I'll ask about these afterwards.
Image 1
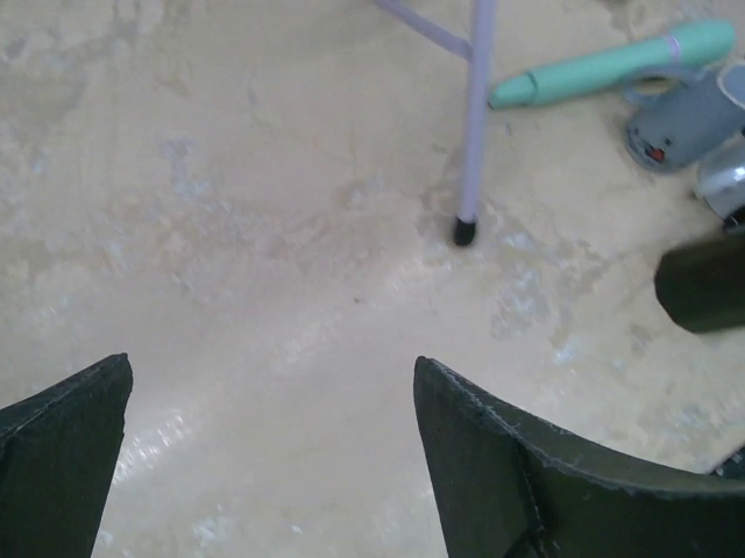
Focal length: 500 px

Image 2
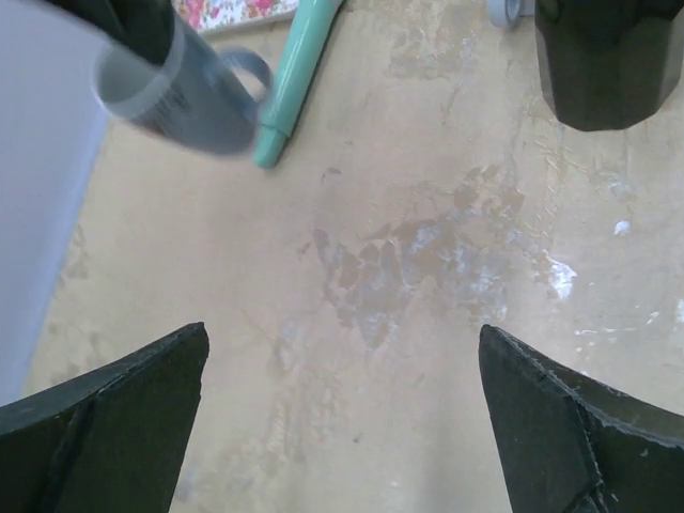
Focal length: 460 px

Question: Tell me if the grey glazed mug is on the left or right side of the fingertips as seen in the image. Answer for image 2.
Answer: Left.

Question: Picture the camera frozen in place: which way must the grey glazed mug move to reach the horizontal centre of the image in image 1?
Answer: Left.

